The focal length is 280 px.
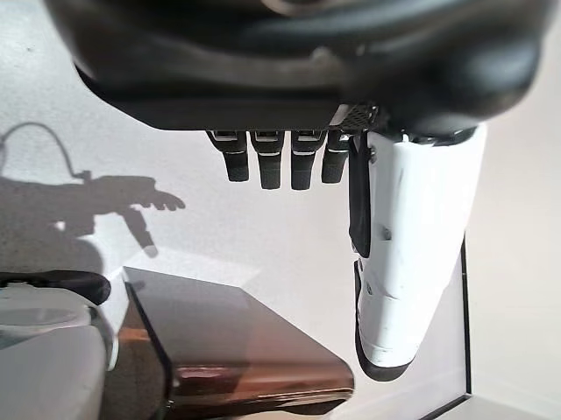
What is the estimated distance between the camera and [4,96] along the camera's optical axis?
0.382 m

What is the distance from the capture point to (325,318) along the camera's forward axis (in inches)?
26.78

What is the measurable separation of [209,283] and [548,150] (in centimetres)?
134.8

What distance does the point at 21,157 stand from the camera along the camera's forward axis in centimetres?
38.7

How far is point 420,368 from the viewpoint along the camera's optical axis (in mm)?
907

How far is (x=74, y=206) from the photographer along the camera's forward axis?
42.0 centimetres

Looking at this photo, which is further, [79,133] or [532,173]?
[532,173]

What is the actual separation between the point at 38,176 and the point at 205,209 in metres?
0.241

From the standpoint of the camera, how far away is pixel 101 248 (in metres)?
0.437

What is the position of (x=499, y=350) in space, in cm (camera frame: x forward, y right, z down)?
(111.2, 83.0, 57.3)

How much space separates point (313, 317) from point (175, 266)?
339mm

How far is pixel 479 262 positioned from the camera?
122.1 centimetres

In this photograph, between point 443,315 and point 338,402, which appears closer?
point 338,402

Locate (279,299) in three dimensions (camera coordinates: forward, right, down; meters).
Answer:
(0.607, -0.020, 0.203)

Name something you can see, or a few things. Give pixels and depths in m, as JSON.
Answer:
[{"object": "brown panel", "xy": [237, 342], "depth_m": 0.307}]

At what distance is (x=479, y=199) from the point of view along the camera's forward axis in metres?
1.265

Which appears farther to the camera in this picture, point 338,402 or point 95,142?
point 95,142

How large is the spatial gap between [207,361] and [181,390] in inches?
1.41
